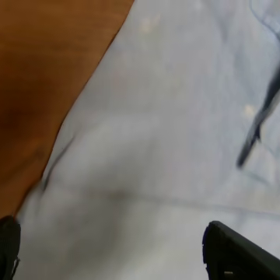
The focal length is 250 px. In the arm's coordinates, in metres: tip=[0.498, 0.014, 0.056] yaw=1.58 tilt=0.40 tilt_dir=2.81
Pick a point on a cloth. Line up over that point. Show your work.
Cloth: at (191, 140)
Going straight down, the gripper lands at: (98, 187)
Gap right in the image: about 0.059 m
Gap up in the image: about 0.028 m
Image right, in the arm's axes = (cos(yaw), sin(yaw)) = (cos(1.58), sin(1.58)) = (-0.009, 1.000)
Image up, in the arm's axes = (-sin(yaw), cos(yaw)) = (-1.000, -0.009)
Move = gap right * image right + gap up * image up = 0.059 * (-0.009, 1.000) + 0.028 * (-1.000, -0.009) = (-0.029, 0.059) m
Goal = tip + move = (0.498, 0.014) + (-0.029, 0.059) = (0.469, 0.073) m
Distance to move = sqrt((-0.029)^2 + 0.059^2) = 0.066 m
Lined up already (within 0.02 m)? 0.066 >= 0.02, so no
